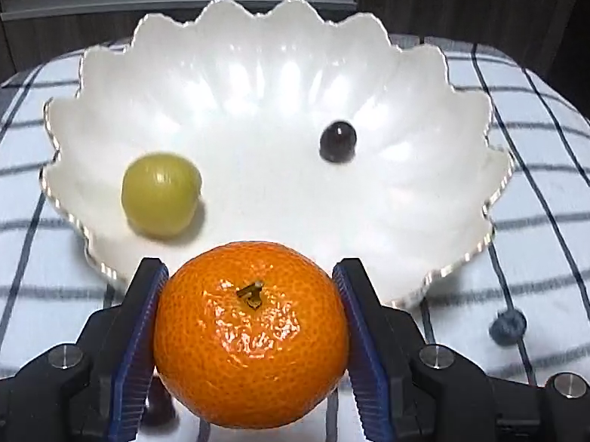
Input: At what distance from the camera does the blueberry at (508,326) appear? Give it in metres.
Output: 0.220 m
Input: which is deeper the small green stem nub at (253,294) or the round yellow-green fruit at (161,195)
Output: the round yellow-green fruit
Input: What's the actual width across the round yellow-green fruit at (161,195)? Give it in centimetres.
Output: 4.5 cm
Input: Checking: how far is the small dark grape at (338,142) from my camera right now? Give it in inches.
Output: 12.4 in
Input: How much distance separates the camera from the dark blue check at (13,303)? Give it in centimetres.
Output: 23.7 cm
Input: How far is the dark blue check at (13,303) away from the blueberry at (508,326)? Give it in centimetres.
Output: 28.6 cm
